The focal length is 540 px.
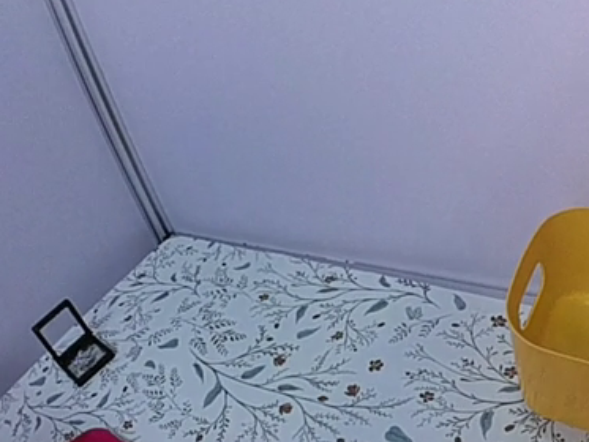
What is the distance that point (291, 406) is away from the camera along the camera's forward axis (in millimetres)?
548

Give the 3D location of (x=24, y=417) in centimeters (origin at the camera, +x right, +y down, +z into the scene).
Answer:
(-38.5, 26.4, 65.8)

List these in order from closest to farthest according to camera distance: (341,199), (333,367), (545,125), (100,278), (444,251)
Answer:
(545,125) → (333,367) → (444,251) → (341,199) → (100,278)

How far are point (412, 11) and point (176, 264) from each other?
554mm

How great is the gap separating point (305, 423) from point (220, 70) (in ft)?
1.47

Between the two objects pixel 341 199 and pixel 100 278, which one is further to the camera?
pixel 100 278

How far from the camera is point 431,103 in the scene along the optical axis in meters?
0.54

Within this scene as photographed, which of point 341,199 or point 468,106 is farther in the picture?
point 341,199

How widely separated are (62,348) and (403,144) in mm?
570

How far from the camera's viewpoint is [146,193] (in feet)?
3.11

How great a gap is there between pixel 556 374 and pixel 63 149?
78.0 cm

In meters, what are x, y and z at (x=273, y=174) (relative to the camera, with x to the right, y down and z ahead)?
(-0.028, -0.064, 0.740)

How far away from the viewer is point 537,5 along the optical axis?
1.354 feet

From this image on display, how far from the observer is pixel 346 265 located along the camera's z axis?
738mm

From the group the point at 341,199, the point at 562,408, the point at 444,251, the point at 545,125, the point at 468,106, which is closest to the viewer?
the point at 562,408

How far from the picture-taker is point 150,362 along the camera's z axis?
0.68 m

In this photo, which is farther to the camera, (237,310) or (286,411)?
(237,310)

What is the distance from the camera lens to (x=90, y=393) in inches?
25.96

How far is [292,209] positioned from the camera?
755 mm

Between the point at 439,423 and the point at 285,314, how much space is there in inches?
10.42

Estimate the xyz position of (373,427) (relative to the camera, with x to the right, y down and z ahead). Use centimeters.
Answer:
(7.6, 20.1, 49.5)

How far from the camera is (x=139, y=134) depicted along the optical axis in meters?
0.87

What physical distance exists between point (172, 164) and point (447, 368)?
548mm
